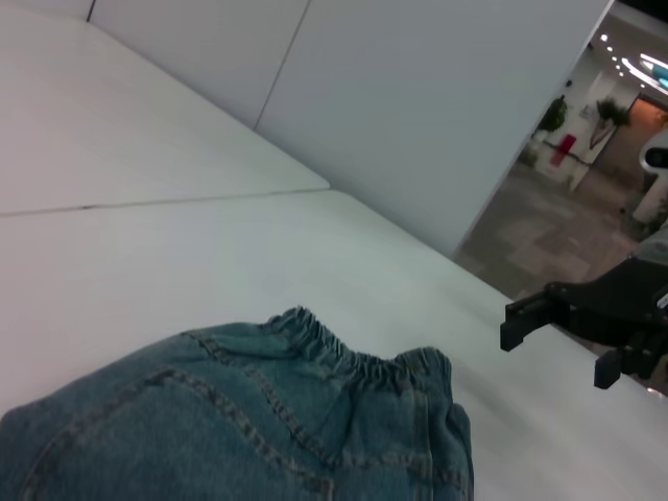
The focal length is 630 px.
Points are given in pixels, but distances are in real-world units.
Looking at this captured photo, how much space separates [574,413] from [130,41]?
2.978ft

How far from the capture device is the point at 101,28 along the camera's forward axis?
1.119m

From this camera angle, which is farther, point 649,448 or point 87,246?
point 649,448

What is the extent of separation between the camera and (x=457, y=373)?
0.580 meters

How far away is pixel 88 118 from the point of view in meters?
0.728

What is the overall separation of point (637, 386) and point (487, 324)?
0.206 metres

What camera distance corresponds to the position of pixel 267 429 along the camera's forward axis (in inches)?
13.88

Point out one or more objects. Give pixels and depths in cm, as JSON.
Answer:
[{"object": "shorts", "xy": [261, 427], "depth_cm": 35.1}, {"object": "table", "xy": [240, 261], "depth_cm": 58.2}]

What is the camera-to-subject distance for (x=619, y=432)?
62.6 centimetres

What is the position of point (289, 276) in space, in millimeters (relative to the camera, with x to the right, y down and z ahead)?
(-35, 21, 601)

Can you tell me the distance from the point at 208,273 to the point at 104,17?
0.772 m

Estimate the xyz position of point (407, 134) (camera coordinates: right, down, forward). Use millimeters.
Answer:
(114, -170, 904)

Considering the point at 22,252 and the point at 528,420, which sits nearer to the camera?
the point at 22,252

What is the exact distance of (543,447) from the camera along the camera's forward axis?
0.533 meters

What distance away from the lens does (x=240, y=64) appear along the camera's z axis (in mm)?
1004

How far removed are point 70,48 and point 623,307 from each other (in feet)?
2.761

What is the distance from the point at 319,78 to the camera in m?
0.948
